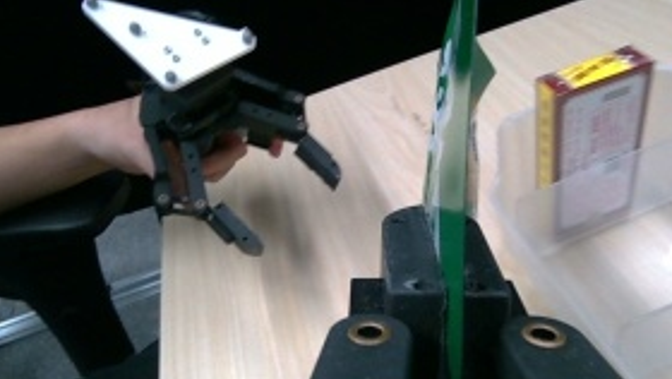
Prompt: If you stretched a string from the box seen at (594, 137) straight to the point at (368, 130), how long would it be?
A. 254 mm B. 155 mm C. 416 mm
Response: A

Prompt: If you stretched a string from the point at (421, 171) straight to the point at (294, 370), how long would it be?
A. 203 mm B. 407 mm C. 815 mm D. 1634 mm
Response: A

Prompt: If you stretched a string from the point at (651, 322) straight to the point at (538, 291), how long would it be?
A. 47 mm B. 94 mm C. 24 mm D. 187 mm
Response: B

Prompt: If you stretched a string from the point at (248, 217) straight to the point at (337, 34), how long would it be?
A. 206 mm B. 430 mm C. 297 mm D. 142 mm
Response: B

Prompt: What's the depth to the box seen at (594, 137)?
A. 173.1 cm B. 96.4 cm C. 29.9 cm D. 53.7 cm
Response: C

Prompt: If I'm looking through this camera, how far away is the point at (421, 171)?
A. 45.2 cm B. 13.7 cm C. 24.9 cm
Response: A

